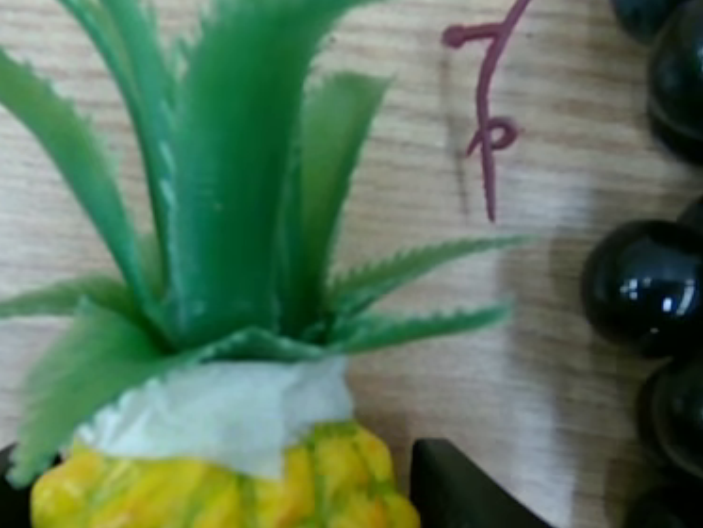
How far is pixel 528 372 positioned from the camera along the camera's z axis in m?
0.132

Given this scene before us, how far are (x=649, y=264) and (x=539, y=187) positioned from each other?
0.098 ft

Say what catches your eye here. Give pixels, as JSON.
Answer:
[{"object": "green leaves", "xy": [223, 151]}]

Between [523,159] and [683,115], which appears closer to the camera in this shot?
[683,115]

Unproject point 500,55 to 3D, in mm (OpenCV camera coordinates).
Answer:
(24, -33, 119)

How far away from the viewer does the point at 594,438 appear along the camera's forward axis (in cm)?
13.3

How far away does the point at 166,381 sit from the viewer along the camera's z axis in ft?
0.286

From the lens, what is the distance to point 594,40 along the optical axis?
13.1 cm

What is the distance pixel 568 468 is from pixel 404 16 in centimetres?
8.6

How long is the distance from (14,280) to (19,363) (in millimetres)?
15

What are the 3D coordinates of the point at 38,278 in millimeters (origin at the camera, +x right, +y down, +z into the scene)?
(-55, 2, 126)

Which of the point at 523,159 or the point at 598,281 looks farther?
the point at 523,159

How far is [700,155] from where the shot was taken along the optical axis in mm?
121

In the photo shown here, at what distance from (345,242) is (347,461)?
48mm

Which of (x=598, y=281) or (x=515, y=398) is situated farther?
(x=515, y=398)

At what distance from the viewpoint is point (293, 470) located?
86 millimetres

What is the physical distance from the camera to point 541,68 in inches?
5.16

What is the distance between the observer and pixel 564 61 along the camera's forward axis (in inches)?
5.16
